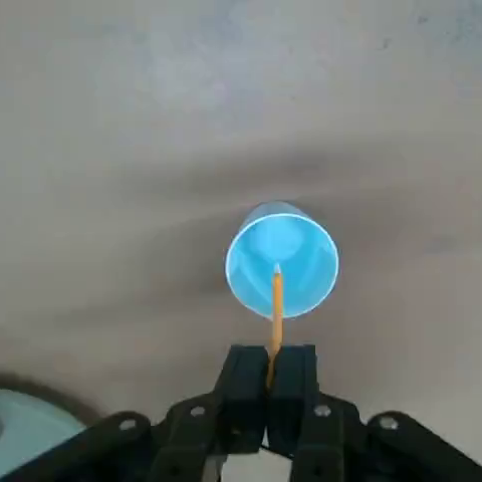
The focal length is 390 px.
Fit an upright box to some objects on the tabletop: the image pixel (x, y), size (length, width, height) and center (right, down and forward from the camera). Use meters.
1. blue cup: [274, 233]; [0.076, 0.074, 0.078]; [0.029, 0.007, 0.304] m

